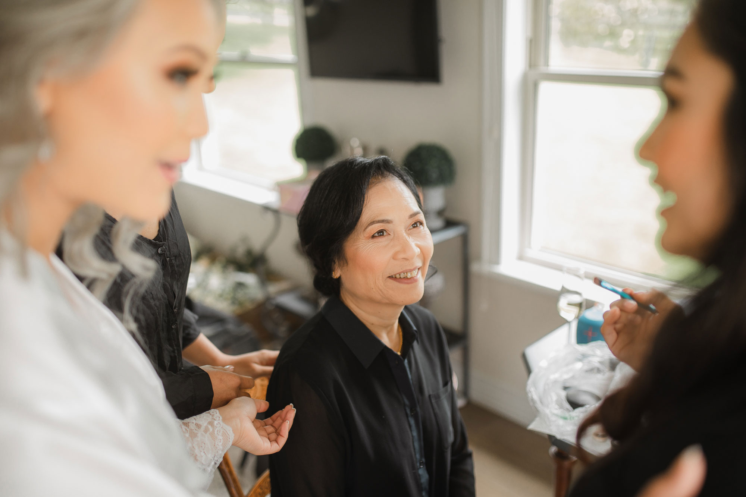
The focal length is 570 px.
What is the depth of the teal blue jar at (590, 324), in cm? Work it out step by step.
Edge pixels: (590, 307), (590, 342)
Real span ≈ 10.8 cm
Apparent span = 342 - 307 = 35 px
Depth = focal length × real span / apparent span = 570 × 10.8 / 35 = 175.9 cm
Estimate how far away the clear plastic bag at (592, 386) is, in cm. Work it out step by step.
Edge pixels: (602, 341), (540, 432)
Real span ≈ 30.2 cm
Apparent span = √((602 - 540)² + (432 - 341)²) = 110 px
Depth = focal length × real span / apparent span = 570 × 30.2 / 110 = 156.5 cm
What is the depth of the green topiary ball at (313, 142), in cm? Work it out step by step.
Edge pixels: (294, 146), (337, 146)
Real span ≈ 21.9 cm
Apparent span = 337 - 294 = 43 px
Depth = focal length × real span / apparent span = 570 × 21.9 / 43 = 290.3 cm
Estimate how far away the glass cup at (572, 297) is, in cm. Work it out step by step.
Edge pixels: (570, 266), (570, 321)
Real span ≈ 17.6 cm
Apparent span = 321 - 266 = 55 px
Depth = focal length × real span / apparent span = 570 × 17.6 / 55 = 182.4 cm
